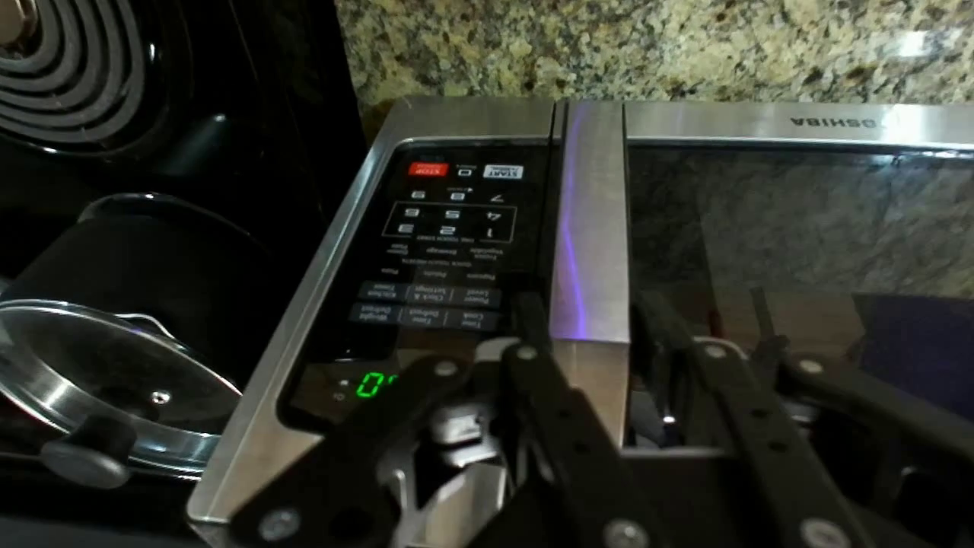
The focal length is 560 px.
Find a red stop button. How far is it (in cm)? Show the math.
Position in the image: (421, 168)
Endpoints: (409, 169), (447, 169)
Apparent size = 447 − 409 = 38 px
Actual size ≈ 2.0 cm
Distance from the camera = focal length × actual size / apparent size = 560 × 2.0 / 38 = 29.5 cm
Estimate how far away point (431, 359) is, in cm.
12.1
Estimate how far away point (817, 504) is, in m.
0.075
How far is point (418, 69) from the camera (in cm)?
35.5
